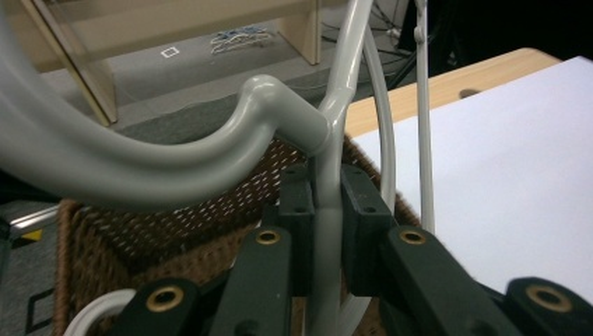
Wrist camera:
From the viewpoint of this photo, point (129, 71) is 184 centimetres away.
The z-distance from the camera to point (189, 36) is 140 centimetres.
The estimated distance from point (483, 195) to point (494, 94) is 24 centimetres.
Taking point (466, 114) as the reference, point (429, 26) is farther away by 96 centimetres.
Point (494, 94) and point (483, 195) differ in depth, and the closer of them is point (483, 195).
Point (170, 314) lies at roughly 5 centimetres from the camera.
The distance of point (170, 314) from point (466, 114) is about 55 centimetres.
